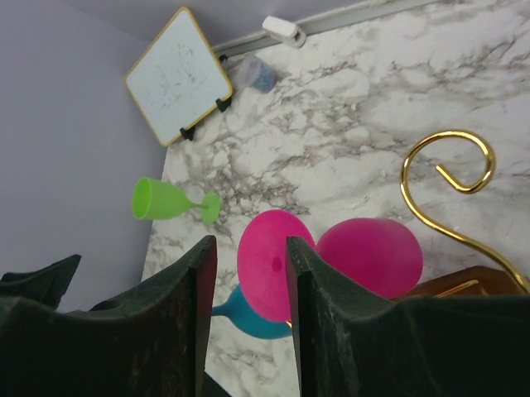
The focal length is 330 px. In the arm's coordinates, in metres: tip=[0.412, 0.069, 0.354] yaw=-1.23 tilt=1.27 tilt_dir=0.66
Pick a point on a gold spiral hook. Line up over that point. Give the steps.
Gold spiral hook: pixel (442, 134)
Going straight down, the gripper lands at: (414, 260)
Offset right in the image ≈ 0.009 m
Offset up in the image ≈ 0.165 m
Image right, in the arm's axes = (cos(yaw), sin(yaw)) = (cos(-1.23), sin(-1.23)) = (0.334, -0.942)
Image up, in the arm's axes = (-sin(yaw), cos(yaw)) = (0.942, 0.334)
Move = offset right × image right + offset up × image up = 0.009 × (0.334, -0.942) + 0.165 × (0.942, 0.334) = (0.158, 0.047) m
Goal = tip + move = (0.412, 0.069) + (0.158, 0.047) = (0.570, 0.116) m
Distance to move = √(0.158² + 0.047²) = 0.165 m
Lined up before moving (within 0.02 m)? 0.165 ≥ 0.02, so no
